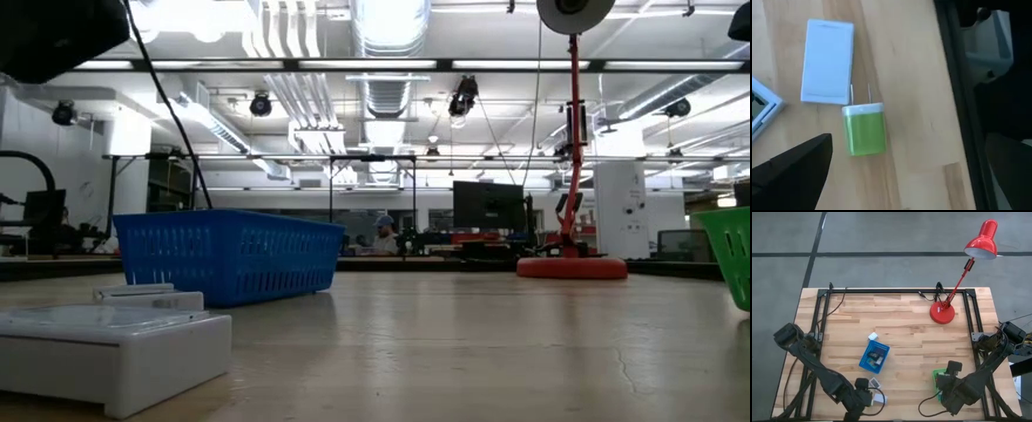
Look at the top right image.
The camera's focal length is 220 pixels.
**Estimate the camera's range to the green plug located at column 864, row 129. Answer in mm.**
around 147 mm

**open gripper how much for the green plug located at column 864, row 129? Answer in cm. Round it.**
around 3 cm

